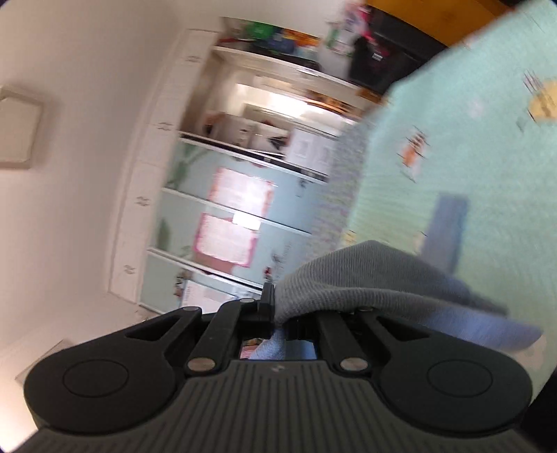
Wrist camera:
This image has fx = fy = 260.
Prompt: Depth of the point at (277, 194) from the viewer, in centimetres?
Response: 254.2

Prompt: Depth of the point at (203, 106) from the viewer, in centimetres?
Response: 270.7

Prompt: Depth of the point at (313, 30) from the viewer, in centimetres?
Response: 184.2

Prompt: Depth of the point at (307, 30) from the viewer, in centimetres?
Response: 188.2

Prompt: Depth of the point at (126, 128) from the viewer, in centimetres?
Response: 216.2

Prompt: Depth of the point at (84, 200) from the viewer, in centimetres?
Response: 191.3

